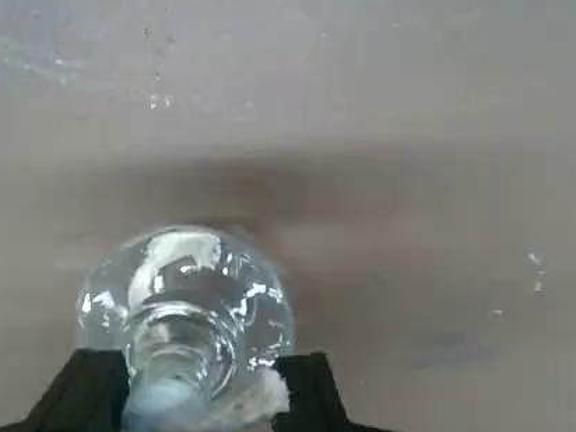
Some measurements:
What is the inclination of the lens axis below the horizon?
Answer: 77 degrees
